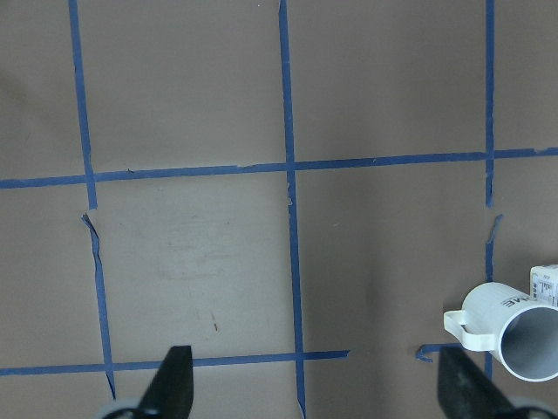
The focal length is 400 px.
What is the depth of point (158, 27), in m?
0.47
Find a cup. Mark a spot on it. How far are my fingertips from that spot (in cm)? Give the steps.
Where the fingertips would meet: at (312, 356), depth ≈ 16.0 cm
Cup: at (500, 320), depth ≈ 41.5 cm
Ahead = object depth - fingertip depth = 41.5 - 16.0 = 25.5 cm
Right of the fingertips ≈ 21.3 cm
Down from the fingertips ≈ 5.5 cm
Straight-line distance = sqrt(ahead^2 + right^2 + down^2) = sqrt(25.5^2 + 21.3^2 + 5.5^2) = 33.7 cm
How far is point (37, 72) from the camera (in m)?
0.47
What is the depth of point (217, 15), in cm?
46.4
